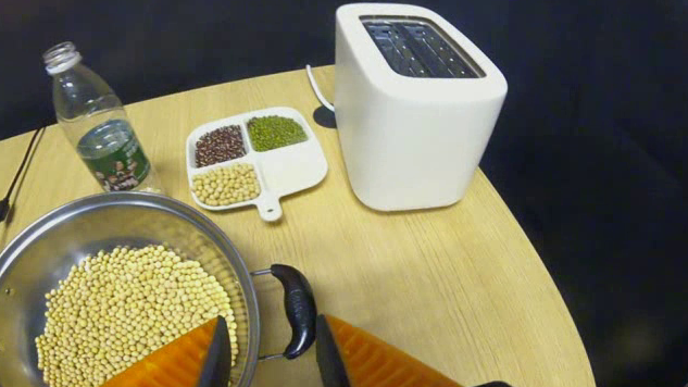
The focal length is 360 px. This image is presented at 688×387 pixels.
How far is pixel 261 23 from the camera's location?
0.478 m

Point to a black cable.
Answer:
(2,212)

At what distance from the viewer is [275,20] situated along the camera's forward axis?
48.1cm

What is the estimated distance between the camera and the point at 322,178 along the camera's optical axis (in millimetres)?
337

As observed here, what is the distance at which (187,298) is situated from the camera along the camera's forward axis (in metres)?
0.238

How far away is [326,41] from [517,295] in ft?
1.675

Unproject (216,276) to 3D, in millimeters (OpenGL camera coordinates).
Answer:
(-94, -74, -245)

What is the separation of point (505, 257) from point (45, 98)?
725 millimetres

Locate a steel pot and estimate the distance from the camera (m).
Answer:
[26, 282], 0.196 m

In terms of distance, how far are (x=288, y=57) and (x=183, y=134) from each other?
254mm

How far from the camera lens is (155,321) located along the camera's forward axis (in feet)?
0.730

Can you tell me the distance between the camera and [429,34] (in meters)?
0.301

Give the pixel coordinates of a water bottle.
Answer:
(97, 124)

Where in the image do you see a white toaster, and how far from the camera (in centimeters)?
[412, 108], 22.8 centimeters

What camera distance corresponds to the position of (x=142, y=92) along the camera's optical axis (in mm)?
506

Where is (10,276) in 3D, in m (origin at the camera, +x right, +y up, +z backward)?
(-0.271, -0.090, -0.182)

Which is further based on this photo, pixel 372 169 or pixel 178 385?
pixel 372 169

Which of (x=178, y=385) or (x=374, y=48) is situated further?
(x=374, y=48)

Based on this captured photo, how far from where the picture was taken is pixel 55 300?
0.696ft

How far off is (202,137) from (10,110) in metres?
0.428

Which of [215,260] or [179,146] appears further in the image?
[179,146]
